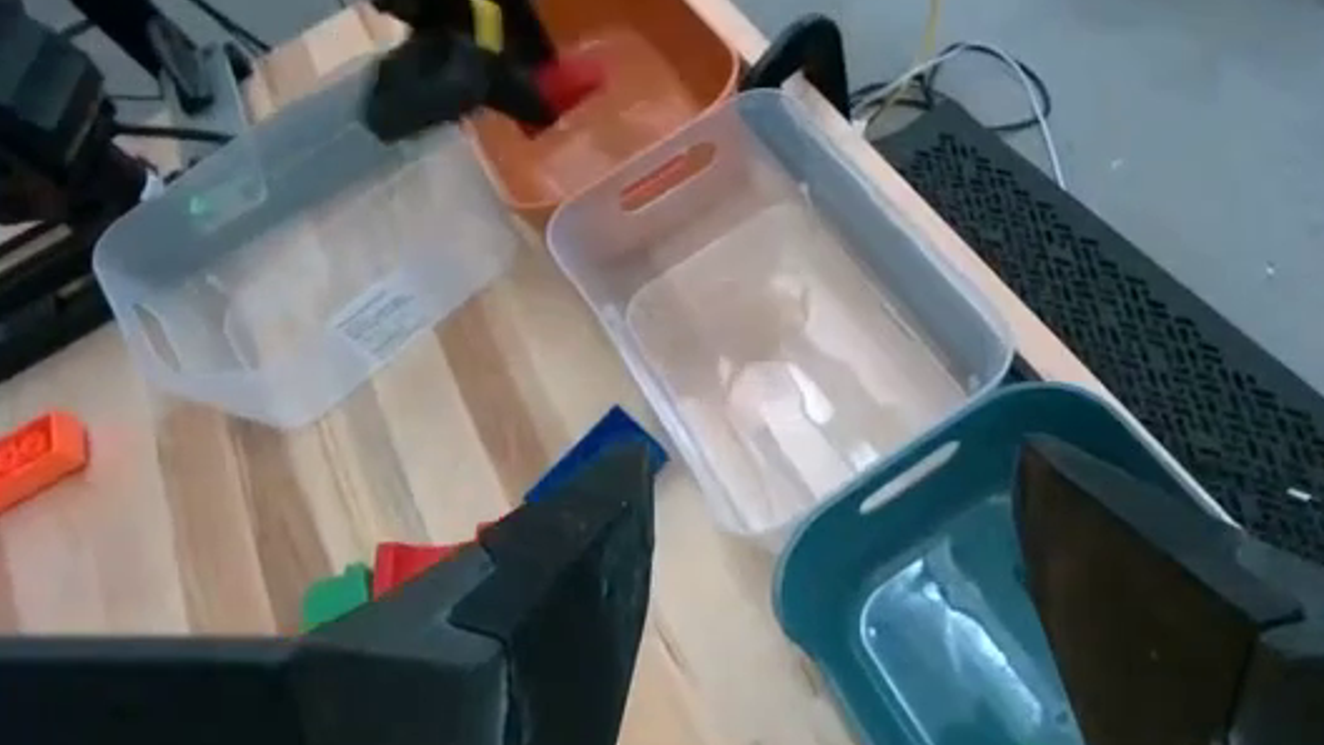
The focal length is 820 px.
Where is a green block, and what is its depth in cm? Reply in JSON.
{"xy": [334, 593], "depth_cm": 38.0}
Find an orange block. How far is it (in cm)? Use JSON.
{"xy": [1, 472], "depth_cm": 46.4}
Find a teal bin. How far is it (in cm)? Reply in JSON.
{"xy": [903, 608], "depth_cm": 35.2}
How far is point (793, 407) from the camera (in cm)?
41.2
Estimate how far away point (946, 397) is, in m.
0.397
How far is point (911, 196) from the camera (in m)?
0.460
